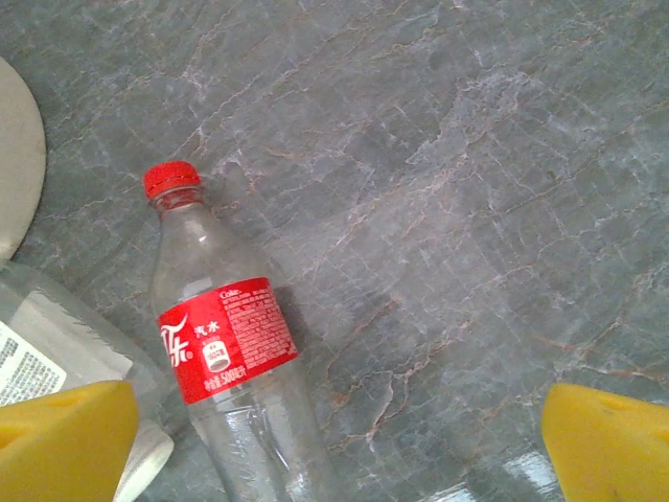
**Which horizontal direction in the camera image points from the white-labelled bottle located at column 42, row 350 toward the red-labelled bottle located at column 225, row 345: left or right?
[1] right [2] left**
1

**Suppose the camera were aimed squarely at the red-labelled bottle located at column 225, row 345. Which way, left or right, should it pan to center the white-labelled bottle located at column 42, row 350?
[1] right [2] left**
2

